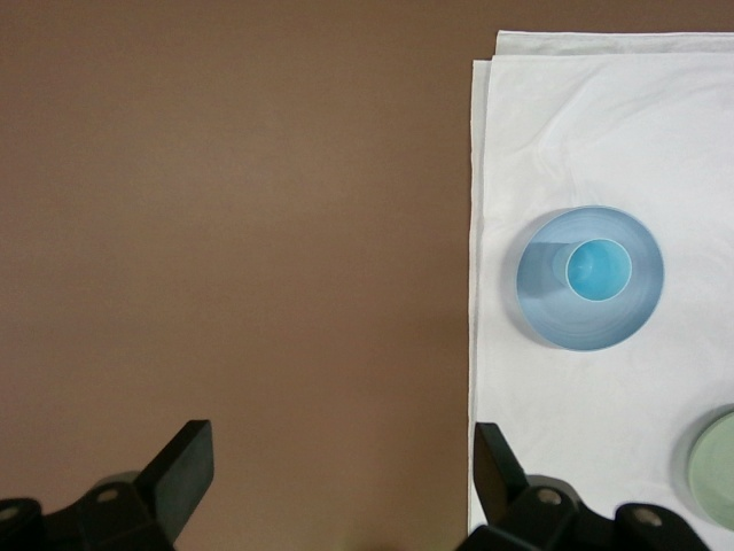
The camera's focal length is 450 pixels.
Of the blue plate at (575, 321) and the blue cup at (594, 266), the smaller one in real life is the blue cup.
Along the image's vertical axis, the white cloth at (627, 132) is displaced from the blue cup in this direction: up.
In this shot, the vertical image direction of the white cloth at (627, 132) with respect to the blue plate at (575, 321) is up.
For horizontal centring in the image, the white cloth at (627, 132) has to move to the left.
